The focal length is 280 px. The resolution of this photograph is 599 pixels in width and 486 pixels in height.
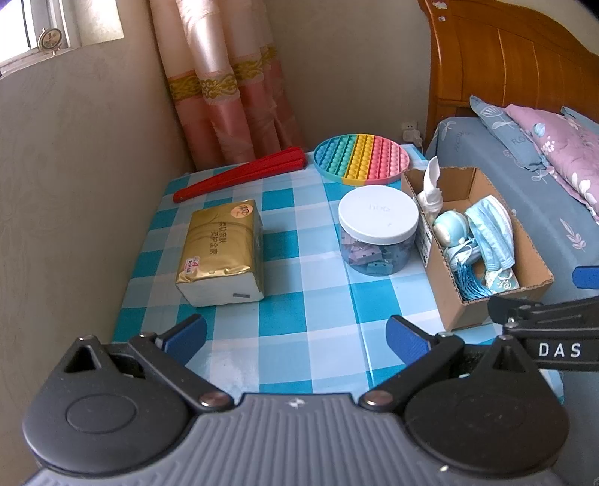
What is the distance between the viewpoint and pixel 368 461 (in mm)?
41

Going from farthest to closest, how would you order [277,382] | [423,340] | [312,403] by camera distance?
[277,382], [423,340], [312,403]

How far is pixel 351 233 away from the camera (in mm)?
324

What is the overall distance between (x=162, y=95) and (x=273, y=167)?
1.190 ft

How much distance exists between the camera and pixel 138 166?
1.528 feet

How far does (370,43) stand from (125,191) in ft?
3.731

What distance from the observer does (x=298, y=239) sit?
41.9 cm

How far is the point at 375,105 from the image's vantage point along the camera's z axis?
45.59 inches

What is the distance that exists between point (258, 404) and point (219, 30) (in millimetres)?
649

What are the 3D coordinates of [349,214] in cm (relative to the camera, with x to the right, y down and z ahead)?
(6.4, -4.5, 33.4)

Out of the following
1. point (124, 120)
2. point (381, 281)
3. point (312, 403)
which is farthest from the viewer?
point (124, 120)

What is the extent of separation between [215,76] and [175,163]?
0.249m

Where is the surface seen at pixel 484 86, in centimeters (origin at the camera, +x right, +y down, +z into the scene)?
(83.5, -73.0, 86.5)

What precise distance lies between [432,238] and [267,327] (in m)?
0.222

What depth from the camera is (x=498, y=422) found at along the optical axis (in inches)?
1.61

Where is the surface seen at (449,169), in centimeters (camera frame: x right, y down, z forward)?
(23.8, -12.8, 37.5)

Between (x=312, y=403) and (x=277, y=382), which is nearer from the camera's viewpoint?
(x=312, y=403)

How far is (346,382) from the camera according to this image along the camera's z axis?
26.4 cm

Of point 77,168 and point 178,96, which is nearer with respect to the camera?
point 77,168

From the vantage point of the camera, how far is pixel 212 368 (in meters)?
0.291

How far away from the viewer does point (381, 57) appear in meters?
0.981

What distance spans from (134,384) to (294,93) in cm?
128.3

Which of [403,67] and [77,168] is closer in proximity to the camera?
[77,168]
